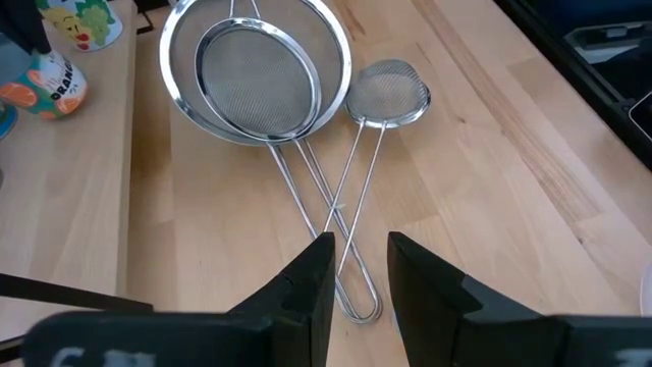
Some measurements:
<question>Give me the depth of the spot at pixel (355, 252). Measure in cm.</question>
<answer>That's 27.7 centimetres.</answer>
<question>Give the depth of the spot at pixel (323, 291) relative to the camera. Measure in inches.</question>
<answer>2.8 inches.</answer>
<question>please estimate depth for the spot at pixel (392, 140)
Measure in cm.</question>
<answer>33.0 centimetres, roughly.</answer>
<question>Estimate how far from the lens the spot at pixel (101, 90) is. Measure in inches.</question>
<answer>It's roughly 13.6 inches from the lens.</answer>
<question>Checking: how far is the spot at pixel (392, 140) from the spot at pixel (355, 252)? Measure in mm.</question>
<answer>122 millimetres or so.</answer>
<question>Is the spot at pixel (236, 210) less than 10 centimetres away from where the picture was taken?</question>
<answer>No</answer>
